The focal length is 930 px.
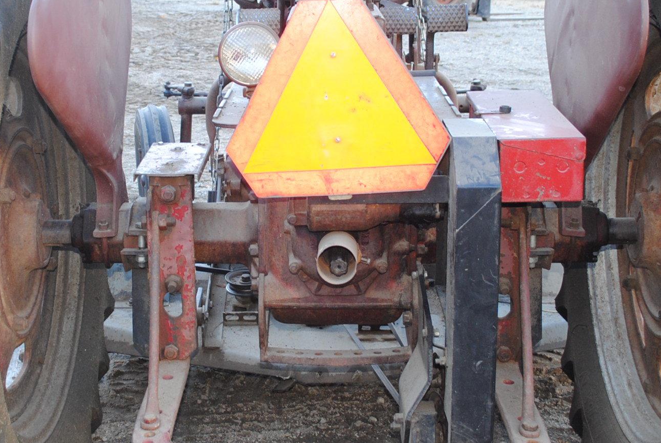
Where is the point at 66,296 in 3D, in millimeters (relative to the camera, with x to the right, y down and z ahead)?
(-743, 212, 2581)

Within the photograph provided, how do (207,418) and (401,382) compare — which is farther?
(207,418)

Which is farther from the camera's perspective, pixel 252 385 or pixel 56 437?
pixel 252 385

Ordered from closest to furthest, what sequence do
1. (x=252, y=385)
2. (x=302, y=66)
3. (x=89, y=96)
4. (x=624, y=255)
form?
(x=302, y=66), (x=89, y=96), (x=624, y=255), (x=252, y=385)

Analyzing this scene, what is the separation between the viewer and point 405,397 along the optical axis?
7.64ft

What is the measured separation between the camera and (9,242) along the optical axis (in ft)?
7.43

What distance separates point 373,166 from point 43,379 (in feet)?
3.64

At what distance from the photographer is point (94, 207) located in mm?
2394

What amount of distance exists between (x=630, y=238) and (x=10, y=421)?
149 cm

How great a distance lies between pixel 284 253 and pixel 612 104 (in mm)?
820

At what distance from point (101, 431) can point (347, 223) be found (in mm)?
1151

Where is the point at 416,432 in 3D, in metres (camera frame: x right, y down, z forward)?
(0.20, 0.49, 2.26)

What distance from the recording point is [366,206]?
7.12 ft

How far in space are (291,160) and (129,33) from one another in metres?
0.85

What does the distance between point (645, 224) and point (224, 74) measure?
1260 millimetres

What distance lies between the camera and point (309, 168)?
187 cm

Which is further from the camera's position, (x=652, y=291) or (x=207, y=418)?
(x=207, y=418)

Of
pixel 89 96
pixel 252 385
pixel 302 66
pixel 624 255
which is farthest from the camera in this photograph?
pixel 252 385

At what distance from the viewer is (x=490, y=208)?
6.27ft

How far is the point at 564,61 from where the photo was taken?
2362mm

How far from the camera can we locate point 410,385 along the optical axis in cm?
235

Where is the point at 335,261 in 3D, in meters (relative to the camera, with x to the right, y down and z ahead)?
(0.01, 0.09, 2.20)

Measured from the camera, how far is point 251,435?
9.27ft
